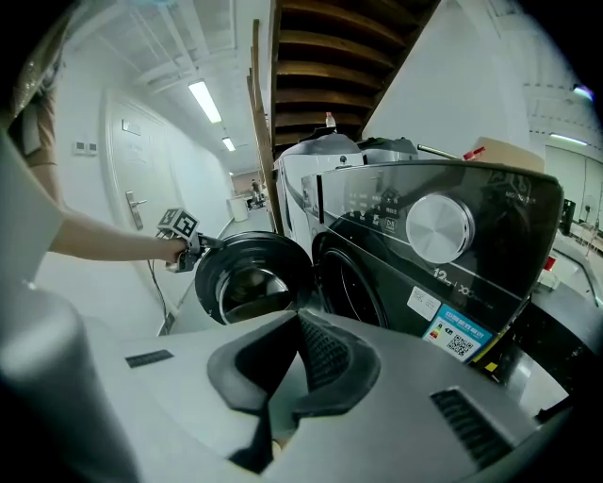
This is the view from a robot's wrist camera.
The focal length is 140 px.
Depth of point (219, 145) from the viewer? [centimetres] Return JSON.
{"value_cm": 334.5}

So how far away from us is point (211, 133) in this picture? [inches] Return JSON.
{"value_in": 104.0}

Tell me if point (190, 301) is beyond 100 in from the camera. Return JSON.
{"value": false}

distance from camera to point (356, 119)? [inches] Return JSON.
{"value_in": 57.0}

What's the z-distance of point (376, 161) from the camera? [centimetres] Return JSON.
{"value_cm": 103.8}

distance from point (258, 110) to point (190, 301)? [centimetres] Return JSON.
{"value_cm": 225.8}

